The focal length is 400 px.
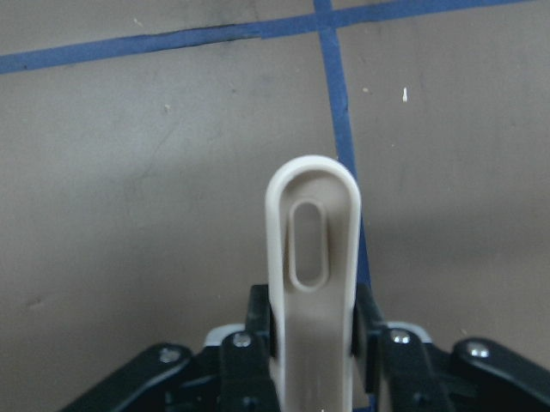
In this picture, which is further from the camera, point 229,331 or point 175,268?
point 175,268

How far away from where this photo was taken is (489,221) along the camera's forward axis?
0.239m

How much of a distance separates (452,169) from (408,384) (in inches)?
7.08

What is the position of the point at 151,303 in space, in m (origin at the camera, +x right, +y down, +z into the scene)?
(-0.077, 0.058, 0.237)

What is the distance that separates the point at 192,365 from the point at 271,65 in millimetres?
172

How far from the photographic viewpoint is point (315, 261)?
0.768 ft

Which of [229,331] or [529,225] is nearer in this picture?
[229,331]

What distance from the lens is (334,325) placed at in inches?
6.03

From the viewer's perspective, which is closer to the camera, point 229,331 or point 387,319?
point 229,331

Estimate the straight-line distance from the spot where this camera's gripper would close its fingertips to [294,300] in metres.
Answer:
0.006

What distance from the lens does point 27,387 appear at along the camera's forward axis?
0.240 metres

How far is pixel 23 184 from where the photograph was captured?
0.228 m

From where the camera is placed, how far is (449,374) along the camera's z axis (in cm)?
8.4

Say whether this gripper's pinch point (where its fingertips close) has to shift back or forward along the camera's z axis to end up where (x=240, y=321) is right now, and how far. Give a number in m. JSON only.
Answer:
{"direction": "forward", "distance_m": 0.080}

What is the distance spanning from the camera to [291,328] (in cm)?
16.1

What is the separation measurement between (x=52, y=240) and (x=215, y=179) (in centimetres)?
10.0

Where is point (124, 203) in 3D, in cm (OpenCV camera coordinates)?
(-9.1, -0.1, 23.1)

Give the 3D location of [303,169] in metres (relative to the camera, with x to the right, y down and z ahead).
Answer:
(0.007, -0.012, 0.130)

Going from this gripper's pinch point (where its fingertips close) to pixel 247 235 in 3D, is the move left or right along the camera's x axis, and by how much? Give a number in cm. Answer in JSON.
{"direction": "left", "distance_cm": 3.2}

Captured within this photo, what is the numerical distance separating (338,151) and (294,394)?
13.0 cm

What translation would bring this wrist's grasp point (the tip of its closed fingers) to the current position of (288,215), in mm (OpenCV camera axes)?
(-9, -35, -9)

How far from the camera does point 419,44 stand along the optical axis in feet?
0.748

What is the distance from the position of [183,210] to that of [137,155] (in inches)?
1.60

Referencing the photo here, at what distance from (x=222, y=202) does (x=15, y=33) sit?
5.76 inches

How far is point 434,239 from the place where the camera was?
239 millimetres
